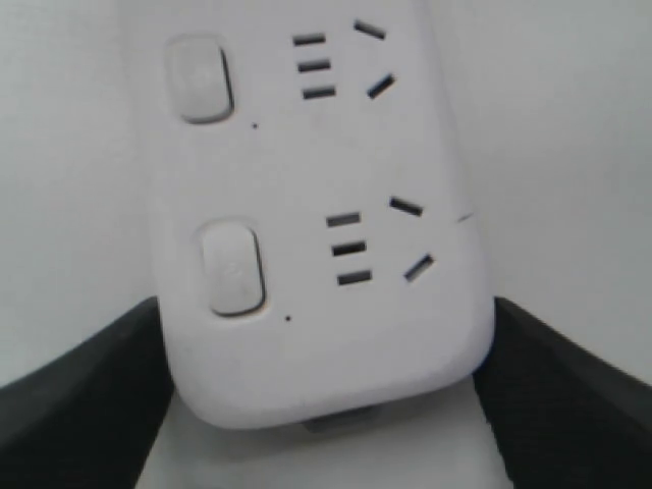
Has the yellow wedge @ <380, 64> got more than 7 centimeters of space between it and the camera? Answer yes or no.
not in this picture
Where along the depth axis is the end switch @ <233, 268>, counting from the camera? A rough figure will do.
10 centimeters
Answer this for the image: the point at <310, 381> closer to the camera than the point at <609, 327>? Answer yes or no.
yes
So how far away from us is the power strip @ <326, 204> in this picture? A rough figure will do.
11 centimeters
